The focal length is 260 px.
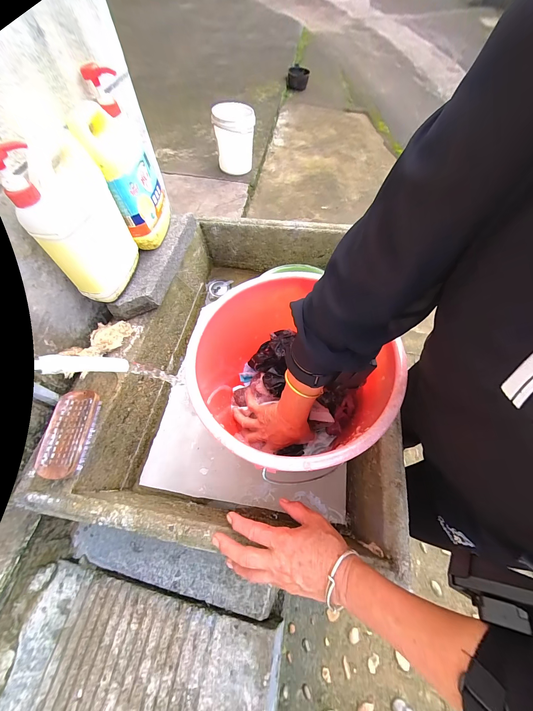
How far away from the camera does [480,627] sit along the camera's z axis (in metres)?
0.21

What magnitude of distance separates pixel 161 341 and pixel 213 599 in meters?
0.46

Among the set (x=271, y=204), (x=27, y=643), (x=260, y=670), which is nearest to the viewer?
(x=260, y=670)

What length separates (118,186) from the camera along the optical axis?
442mm

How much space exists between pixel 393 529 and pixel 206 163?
2.84 meters

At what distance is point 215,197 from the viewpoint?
78.34 inches

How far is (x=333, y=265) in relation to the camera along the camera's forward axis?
26.0cm

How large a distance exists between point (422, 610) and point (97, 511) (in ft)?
1.32

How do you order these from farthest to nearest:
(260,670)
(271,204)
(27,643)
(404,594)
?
1. (271,204)
2. (27,643)
3. (260,670)
4. (404,594)

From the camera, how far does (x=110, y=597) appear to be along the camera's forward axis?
40.5cm

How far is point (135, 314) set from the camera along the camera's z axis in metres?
0.54

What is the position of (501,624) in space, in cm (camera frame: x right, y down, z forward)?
(18.1, 20.7, 20.0)

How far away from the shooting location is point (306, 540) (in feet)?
1.01

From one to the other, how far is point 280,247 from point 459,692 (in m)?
0.77

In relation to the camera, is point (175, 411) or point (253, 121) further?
point (253, 121)

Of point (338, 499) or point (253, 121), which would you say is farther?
point (253, 121)

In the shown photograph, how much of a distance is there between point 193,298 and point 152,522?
1.713 ft

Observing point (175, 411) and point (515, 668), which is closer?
point (515, 668)

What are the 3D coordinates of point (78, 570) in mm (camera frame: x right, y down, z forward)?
(-315, 361, 438)

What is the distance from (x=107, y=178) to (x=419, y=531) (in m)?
0.83

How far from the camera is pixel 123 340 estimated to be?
511 millimetres

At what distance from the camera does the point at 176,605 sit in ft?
1.26

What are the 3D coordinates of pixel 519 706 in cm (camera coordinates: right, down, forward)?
(16.4, 22.8, 16.9)
